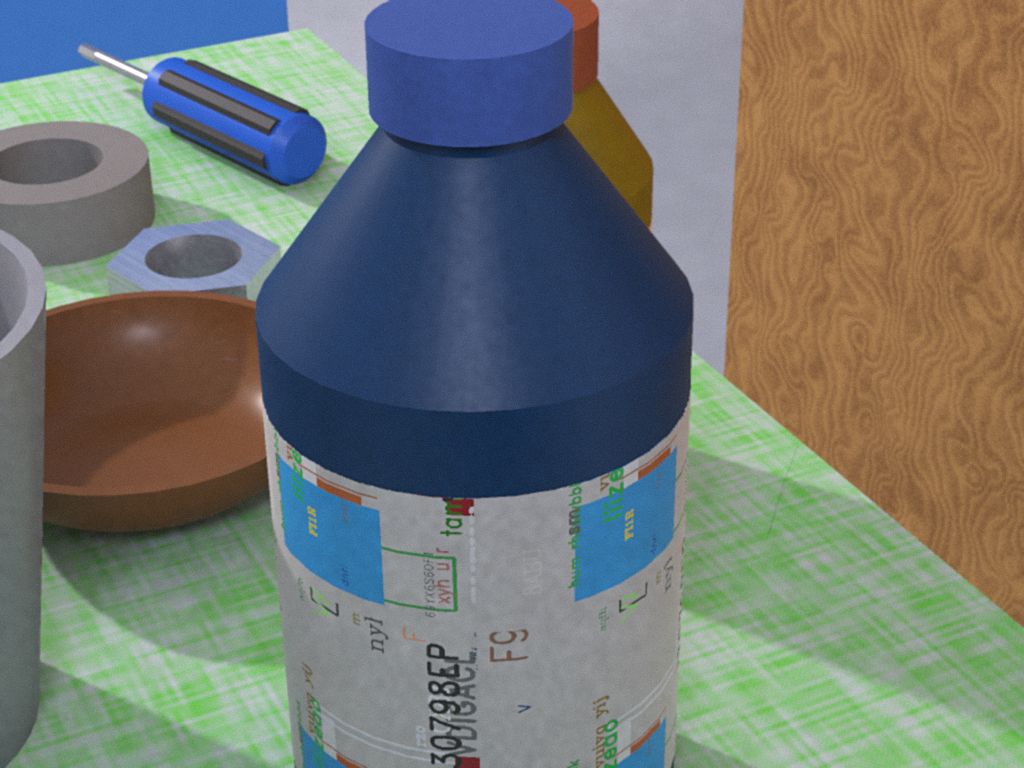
Determine whether the bottle @ [477, 422] is positioned farther from the camera than the spot at pixel [24, 689].
[A] Yes
[B] No
[B]
Determine whether the screwdriver @ [227, 116] is positioned farther from the camera than the spot at pixel [9, 357].
[A] No
[B] Yes
[B]
Determine whether the bowl @ [151, 410] is positioned farther from the camera than the spot at pixel [182, 622].
[A] No
[B] Yes
[B]
Determine whether the spot at pixel [998, 304] is positioned farther from the camera than the spot at pixel [578, 415].
[A] No
[B] Yes
[B]
Determine whether the spot at pixel [26, 550] is positioned farther from the camera than the spot at pixel [681, 322].
[A] Yes
[B] No
[A]
In the actual world, the bowl @ [151, 410] is how far from the spot at pixel [182, 622]?
[A] 7.9 centimetres
[B] 11.7 centimetres
[A]
Give an estimate of the distance between the spot at pixel [24, 689] and the bottle @ [477, 422].
[A] 13.2 centimetres
[B] 6.4 centimetres
[A]
How far is the spot at pixel [9, 357] to the screwdriver @ [227, 116]?
[A] 125.4 centimetres
[B] 267.6 centimetres
[C] 27.6 centimetres
[D] 58.8 centimetres
[C]
